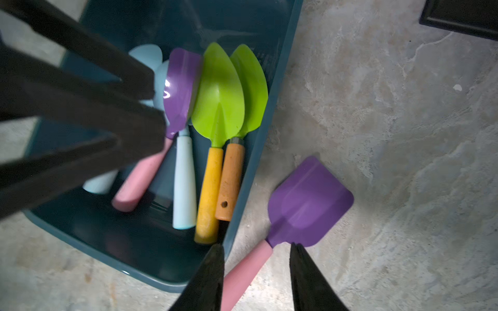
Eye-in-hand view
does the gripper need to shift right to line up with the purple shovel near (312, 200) yes
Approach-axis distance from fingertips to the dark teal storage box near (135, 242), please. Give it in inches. about 2.3 inches
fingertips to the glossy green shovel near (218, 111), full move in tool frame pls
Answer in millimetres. left 41 millimetres, up 37 millimetres, forward 144 millimetres
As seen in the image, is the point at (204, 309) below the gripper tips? yes
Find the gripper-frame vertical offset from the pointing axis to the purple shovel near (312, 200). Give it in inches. down 1.7 inches
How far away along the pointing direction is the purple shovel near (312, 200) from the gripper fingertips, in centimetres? about 9.4 centimetres
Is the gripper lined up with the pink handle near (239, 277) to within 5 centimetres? no
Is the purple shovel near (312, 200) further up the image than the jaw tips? yes
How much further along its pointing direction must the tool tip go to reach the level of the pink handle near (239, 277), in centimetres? about 5.3 centimetres
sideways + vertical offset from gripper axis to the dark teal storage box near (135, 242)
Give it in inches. left 4.7 inches, down 2.6 inches
